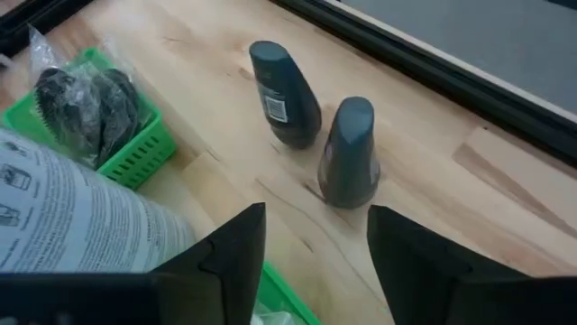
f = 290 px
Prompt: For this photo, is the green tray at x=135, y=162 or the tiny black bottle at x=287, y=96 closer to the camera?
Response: the tiny black bottle

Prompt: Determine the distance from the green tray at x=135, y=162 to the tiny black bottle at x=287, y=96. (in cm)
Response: 15.6 centimeters

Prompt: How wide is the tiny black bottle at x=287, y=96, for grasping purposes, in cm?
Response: 3.7 centimeters

